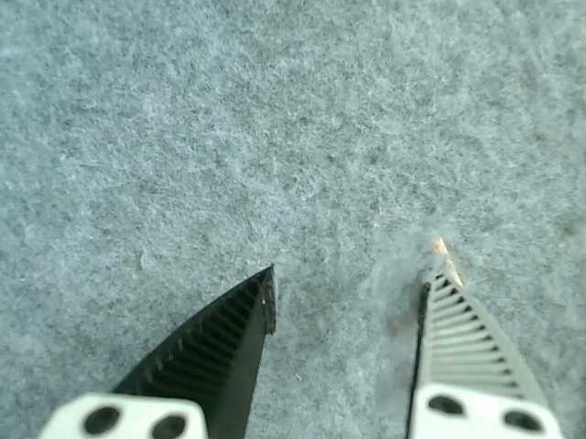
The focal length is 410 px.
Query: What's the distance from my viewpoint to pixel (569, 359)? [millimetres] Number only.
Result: 164
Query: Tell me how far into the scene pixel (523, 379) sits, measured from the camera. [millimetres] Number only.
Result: 76
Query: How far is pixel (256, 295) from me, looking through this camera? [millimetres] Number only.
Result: 122
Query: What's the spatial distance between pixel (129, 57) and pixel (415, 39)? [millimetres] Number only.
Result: 95
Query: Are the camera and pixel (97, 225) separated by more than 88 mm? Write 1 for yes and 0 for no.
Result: 1
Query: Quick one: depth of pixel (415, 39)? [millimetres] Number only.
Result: 138
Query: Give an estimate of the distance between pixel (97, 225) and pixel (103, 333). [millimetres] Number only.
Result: 42
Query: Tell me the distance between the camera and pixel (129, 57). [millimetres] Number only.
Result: 137
